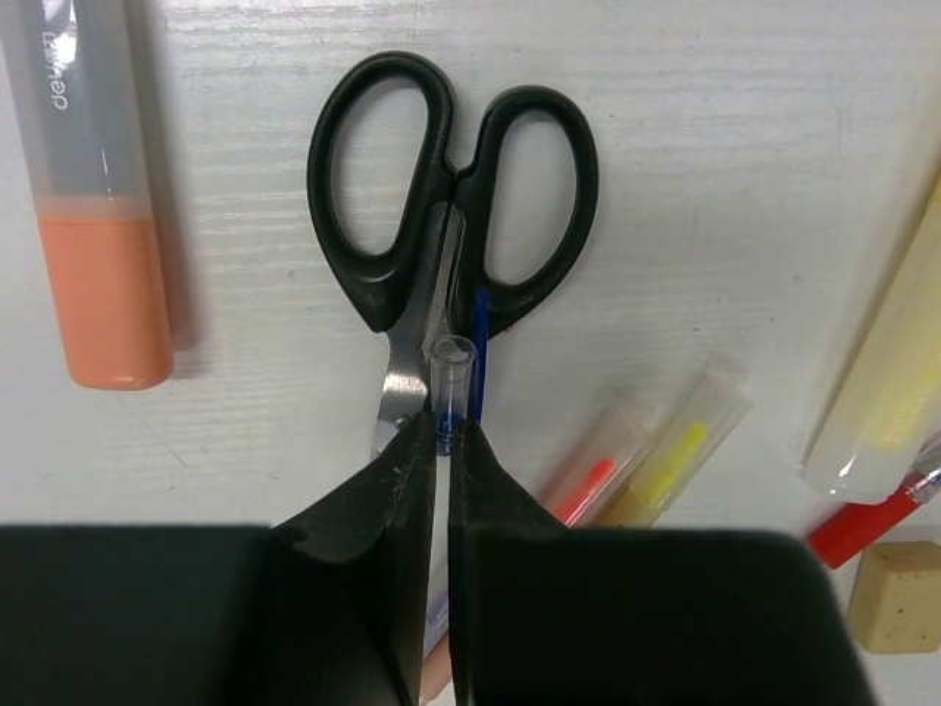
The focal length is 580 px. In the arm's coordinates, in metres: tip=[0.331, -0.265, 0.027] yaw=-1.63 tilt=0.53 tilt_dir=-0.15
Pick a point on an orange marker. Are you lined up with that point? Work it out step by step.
Orange marker: at (66, 50)
Going straight down, the gripper lands at: (443, 415)
Gap right in the picture ≈ -0.074 m
Gap up in the picture ≈ 0.086 m
Picture right, in the arm's axes = (cos(yaw), sin(yaw)) = (cos(-1.63), sin(-1.63)) = (-0.059, -0.998)
Picture up, in the arm's axes = (-sin(yaw), cos(yaw)) = (0.998, -0.059)
Move = gap right × picture right + gap up × picture up = -0.074 × (-0.059, -0.998) + 0.086 × (0.998, -0.059) = (0.090, 0.069) m
Goal = tip + move = (0.331, -0.265) + (0.090, 0.069) = (0.421, -0.196) m
Length of the move = √(0.090² + 0.069²) = 0.113 m
Lined up (within 0.02 m)? 0.113 ≥ 0.02, so no
